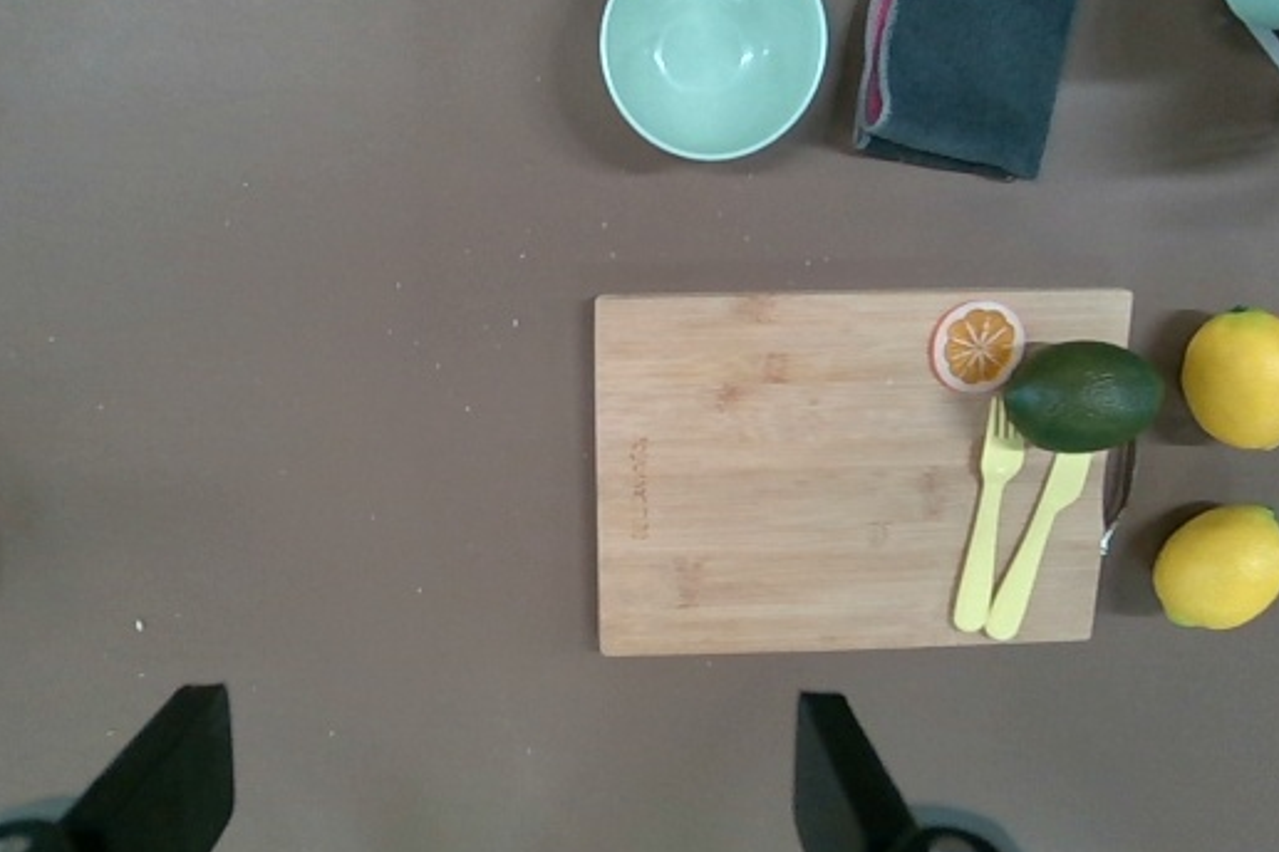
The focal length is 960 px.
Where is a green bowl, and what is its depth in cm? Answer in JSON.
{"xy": [715, 26], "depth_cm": 53.7}
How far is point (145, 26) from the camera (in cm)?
54.6
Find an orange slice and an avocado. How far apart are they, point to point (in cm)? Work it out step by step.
Orange slice: pixel (980, 338), depth ≈ 57.9 cm
Avocado: pixel (1084, 397), depth ≈ 53.3 cm
Difference across the image ≈ 5.3 cm
Depth difference = 57.9 − 53.3 = 4.6 cm
Straight-line distance = √(difference across the image² + depth difference²) = √(5.3² + 4.6²) = 7.0 cm
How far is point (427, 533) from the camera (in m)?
0.621
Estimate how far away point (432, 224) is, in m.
0.575
